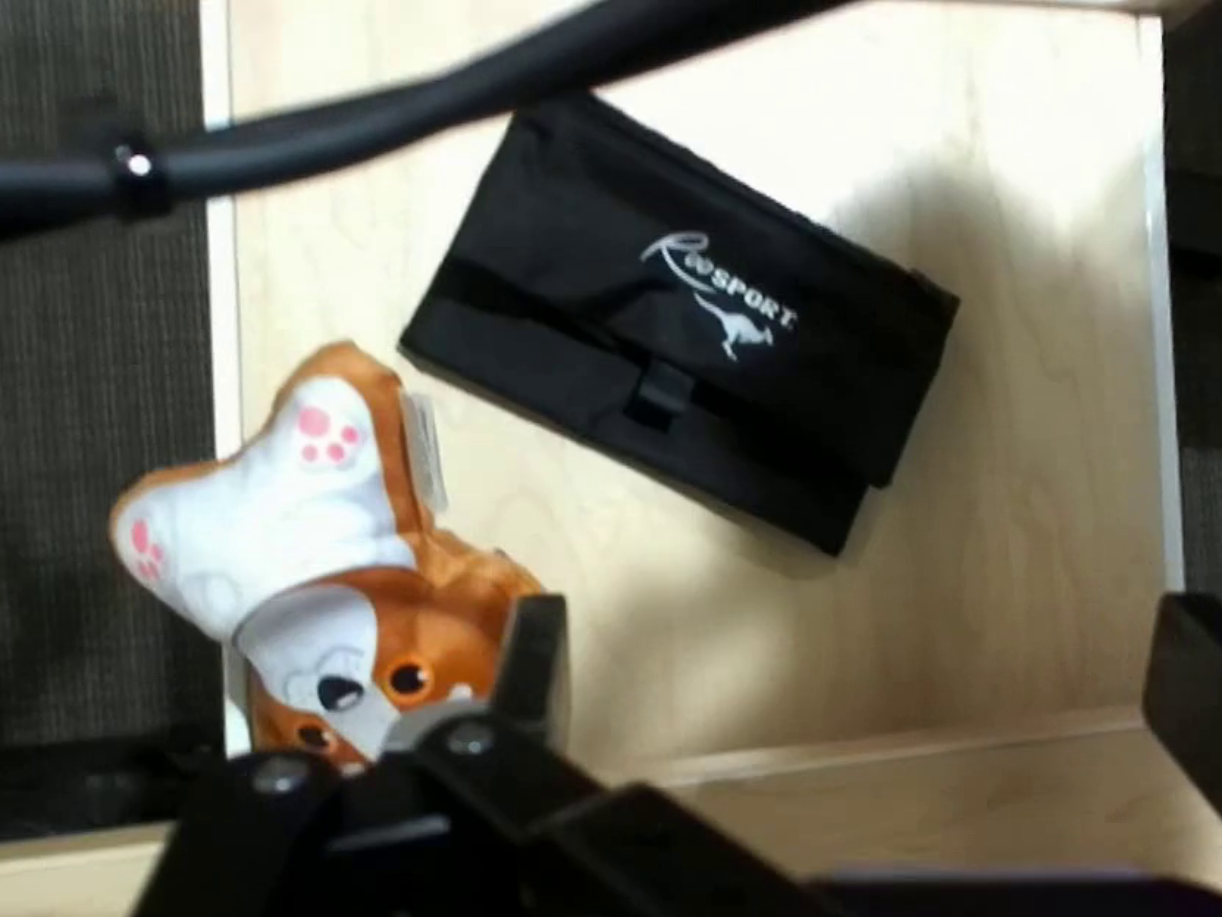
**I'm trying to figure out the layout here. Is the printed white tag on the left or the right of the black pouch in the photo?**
Left.

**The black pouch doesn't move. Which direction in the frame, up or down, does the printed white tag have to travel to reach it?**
Up.

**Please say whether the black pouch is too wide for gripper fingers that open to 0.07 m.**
Yes.

